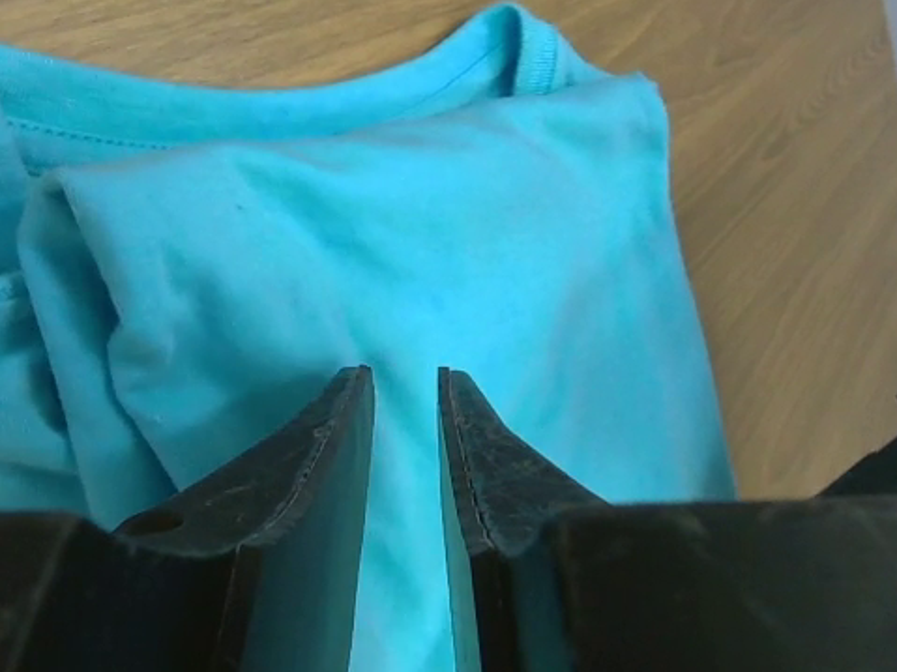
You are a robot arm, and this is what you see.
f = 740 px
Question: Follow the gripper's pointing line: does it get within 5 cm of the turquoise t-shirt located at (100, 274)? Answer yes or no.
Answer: No

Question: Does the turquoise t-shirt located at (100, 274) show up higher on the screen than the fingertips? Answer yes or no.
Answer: Yes.

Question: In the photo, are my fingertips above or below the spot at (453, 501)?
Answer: In the photo, the fingertips are above the spot at (453, 501).

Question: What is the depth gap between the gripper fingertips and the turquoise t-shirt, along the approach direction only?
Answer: That'd be 0.6 cm.

